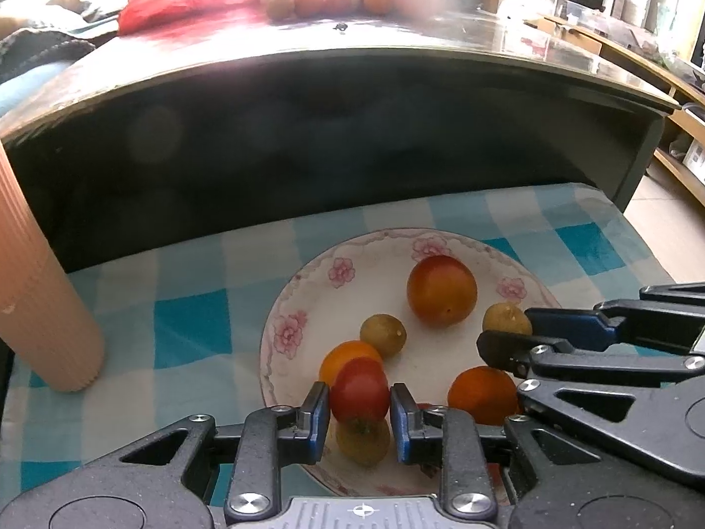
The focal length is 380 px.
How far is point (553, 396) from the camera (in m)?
0.097
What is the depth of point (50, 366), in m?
0.165
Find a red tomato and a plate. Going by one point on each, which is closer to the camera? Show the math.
Red tomato: at (359, 391), depth ≈ 14.4 cm
Plate: at (354, 282), depth ≈ 24.1 cm
Compare the depths: 14.4 < 24.1
Closer to the camera: red tomato
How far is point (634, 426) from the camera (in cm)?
6.8
